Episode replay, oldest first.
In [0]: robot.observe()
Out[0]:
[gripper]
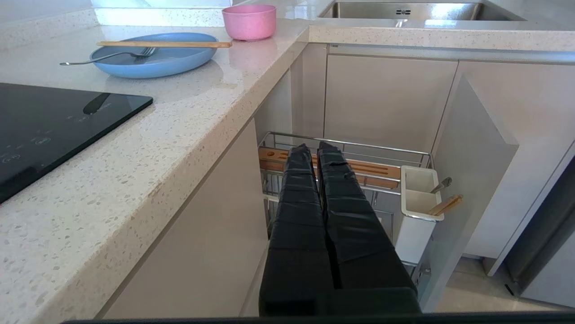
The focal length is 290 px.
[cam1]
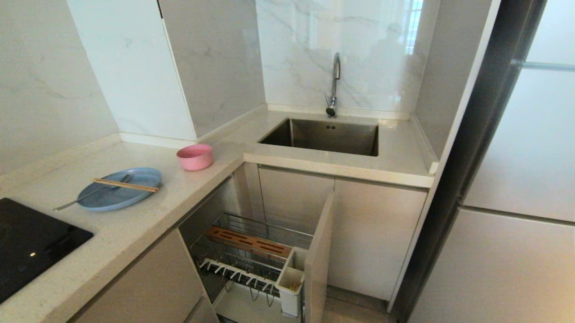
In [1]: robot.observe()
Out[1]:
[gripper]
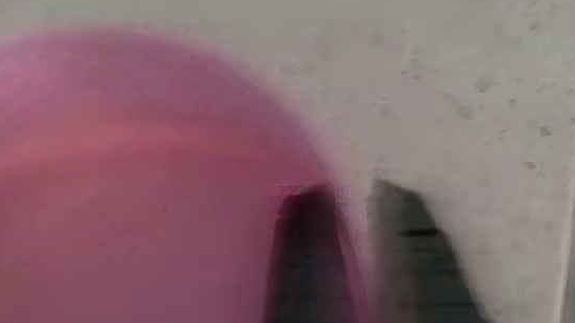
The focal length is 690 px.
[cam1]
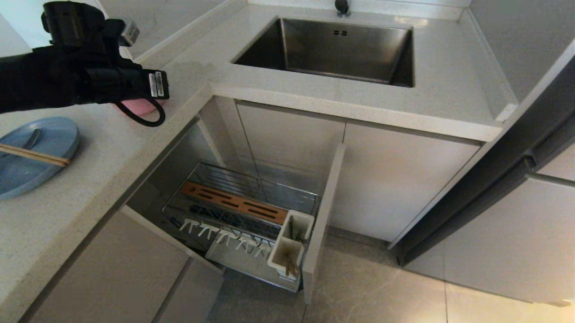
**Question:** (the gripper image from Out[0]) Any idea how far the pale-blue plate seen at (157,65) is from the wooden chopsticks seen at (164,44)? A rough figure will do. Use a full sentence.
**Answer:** The Euclidean distance from the pale-blue plate seen at (157,65) to the wooden chopsticks seen at (164,44) measures 8 cm.

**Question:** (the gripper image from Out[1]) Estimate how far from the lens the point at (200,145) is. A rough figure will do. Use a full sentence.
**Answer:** The camera is separated from the point at (200,145) by 17 cm.

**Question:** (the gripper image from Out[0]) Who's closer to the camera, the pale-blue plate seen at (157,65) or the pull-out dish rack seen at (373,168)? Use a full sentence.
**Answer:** Between the pale-blue plate seen at (157,65) and the pull-out dish rack seen at (373,168), the one that comes first in depth is the pale-blue plate.

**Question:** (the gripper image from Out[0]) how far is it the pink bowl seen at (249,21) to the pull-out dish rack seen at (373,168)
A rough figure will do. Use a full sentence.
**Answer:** The pink bowl seen at (249,21) and the pull-out dish rack seen at (373,168) are 42 cm apart.

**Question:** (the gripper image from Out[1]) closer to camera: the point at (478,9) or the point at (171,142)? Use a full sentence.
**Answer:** Between the point at (171,142) and the point at (478,9), the nearer to the camera turns out to be the point at (171,142).

